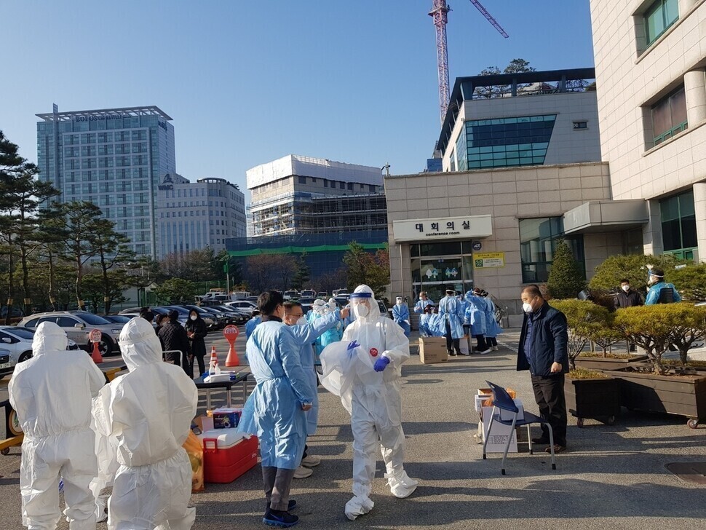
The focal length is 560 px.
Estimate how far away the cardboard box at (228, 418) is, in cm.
646.5
